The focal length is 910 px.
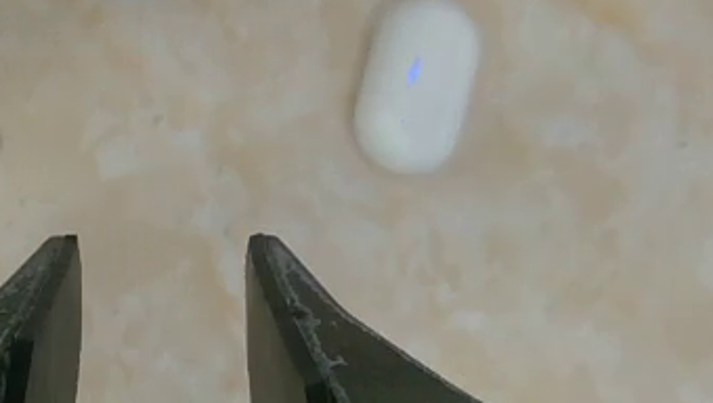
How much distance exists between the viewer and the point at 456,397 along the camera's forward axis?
0.089 m

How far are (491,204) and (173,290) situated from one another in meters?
0.127

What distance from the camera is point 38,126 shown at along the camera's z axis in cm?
29.4

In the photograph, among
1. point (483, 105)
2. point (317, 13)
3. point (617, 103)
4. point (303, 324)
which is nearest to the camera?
point (303, 324)

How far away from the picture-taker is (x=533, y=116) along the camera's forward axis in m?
0.370

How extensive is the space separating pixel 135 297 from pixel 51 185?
0.155ft

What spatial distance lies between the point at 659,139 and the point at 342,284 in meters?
0.150

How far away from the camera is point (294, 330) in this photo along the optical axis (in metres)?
0.103

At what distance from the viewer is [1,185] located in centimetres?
28.8

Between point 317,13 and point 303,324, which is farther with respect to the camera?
point 317,13

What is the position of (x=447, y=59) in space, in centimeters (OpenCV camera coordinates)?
(3.1, -5.1, 33.1)

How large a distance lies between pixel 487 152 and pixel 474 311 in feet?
0.198

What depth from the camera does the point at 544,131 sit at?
371 millimetres

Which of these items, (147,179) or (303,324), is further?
(147,179)

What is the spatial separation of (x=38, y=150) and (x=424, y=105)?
0.134 meters

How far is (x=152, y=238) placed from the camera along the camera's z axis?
30.7cm

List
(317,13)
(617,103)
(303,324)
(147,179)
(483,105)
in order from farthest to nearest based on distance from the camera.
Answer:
(617,103) > (483,105) > (317,13) > (147,179) > (303,324)

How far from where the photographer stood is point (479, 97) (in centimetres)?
36.1

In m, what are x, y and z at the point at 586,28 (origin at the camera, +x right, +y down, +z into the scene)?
(0.090, -0.071, 0.383)

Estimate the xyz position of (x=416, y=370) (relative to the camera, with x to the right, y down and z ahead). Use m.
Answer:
(0.006, 0.017, 0.096)

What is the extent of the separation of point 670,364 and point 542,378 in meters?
0.057

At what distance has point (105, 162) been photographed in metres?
0.302

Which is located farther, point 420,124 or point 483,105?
point 483,105
